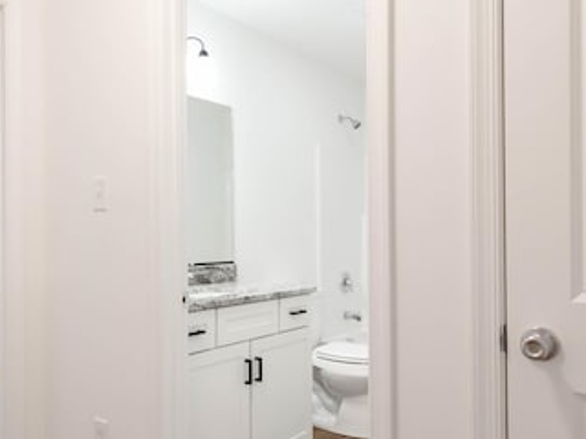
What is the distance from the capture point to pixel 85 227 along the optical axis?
1938mm

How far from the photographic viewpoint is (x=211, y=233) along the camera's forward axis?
305 centimetres

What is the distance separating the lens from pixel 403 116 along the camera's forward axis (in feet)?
4.30

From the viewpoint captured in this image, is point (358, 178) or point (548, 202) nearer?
point (548, 202)

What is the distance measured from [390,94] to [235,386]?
1497 mm

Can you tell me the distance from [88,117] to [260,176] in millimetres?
1646

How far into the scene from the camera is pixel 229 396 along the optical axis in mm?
2270

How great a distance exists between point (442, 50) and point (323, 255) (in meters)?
2.87

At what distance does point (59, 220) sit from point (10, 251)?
0.74 feet

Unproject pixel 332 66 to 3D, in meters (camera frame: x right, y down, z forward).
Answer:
(0.28, -1.19, 4.37)

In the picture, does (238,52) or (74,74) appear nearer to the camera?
(74,74)

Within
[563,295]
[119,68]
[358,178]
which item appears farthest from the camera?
[358,178]

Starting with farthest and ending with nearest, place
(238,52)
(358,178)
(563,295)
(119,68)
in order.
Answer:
(358,178)
(238,52)
(119,68)
(563,295)

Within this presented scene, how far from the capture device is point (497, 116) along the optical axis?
48.1 inches

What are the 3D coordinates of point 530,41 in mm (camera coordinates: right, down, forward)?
(474, -363, 1207)

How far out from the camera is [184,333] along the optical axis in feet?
5.88

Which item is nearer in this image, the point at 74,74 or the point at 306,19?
the point at 74,74

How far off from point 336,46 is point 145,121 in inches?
95.8

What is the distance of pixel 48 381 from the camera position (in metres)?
2.04

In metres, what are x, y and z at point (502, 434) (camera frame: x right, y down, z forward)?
(0.43, 0.46, 1.19)

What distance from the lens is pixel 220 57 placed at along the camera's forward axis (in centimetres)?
319

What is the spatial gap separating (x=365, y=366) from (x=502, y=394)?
1.95m

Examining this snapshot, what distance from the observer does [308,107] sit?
161 inches
